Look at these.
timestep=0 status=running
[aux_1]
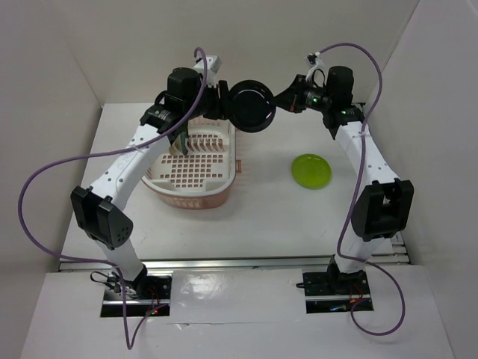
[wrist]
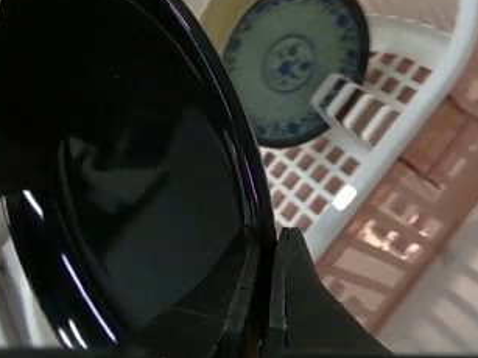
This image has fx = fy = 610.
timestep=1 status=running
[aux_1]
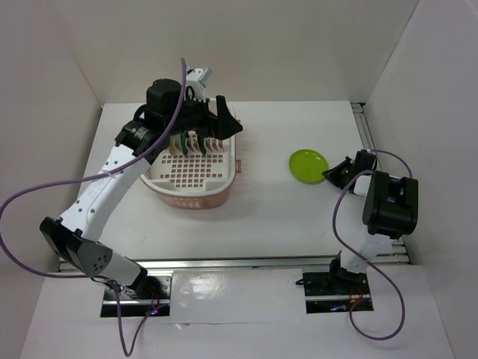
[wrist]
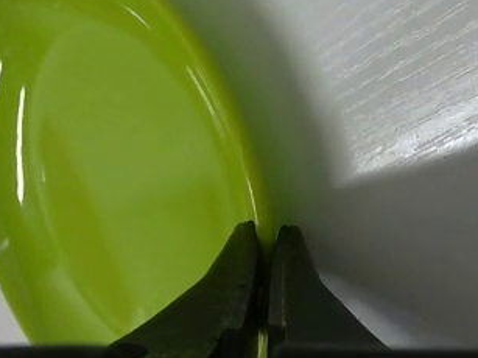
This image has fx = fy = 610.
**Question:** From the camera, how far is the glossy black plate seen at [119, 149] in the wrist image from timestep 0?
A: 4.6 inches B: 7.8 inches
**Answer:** B: 7.8 inches

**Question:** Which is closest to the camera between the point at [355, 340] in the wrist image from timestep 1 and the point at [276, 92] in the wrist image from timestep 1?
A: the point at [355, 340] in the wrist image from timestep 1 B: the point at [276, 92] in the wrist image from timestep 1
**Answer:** A: the point at [355, 340] in the wrist image from timestep 1

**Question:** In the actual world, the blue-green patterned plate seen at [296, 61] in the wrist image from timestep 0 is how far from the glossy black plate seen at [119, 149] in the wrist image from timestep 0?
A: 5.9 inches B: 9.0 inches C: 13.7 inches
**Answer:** C: 13.7 inches

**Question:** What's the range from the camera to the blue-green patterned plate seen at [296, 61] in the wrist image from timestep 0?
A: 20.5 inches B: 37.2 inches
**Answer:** A: 20.5 inches

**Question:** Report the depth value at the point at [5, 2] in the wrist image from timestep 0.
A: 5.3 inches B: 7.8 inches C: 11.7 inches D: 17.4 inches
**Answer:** B: 7.8 inches

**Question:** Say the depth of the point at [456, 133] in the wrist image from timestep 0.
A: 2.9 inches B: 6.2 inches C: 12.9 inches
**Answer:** C: 12.9 inches

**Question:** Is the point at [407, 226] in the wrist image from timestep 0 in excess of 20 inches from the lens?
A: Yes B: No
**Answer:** B: No

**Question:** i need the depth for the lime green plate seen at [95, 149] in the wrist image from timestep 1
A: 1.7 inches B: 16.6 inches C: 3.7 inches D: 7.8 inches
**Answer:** D: 7.8 inches

